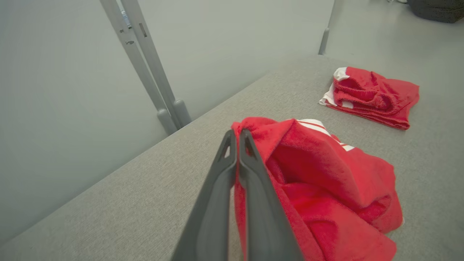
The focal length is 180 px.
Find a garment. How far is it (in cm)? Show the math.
Pixel: (377, 98)
Edge pixels: (332, 83), (410, 107)
Apparent span = √((410 − 332)² + (107 − 83)²) = 82 px
Physical span ≈ 15.3 cm
Depth = focal length × physical span ÷ apparent span = 180 × 15.3 ÷ 82 = 33.6 cm
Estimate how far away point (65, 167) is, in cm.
49.3
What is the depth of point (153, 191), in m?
0.277
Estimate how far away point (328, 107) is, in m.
0.372
